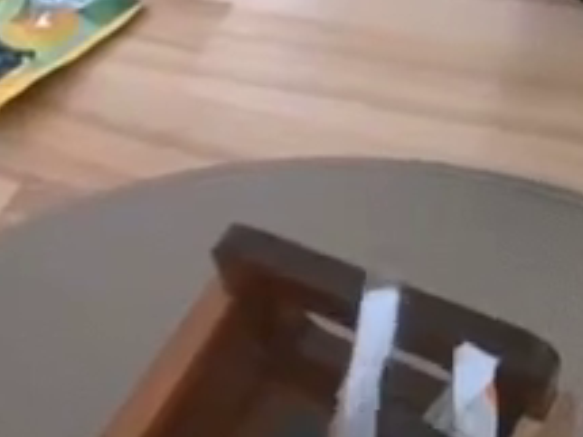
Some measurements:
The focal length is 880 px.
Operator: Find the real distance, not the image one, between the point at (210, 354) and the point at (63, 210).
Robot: 4.4in
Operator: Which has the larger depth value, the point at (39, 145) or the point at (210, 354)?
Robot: the point at (39, 145)
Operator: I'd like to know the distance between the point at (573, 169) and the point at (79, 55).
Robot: 7.0in
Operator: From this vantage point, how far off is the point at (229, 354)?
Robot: 7.5in
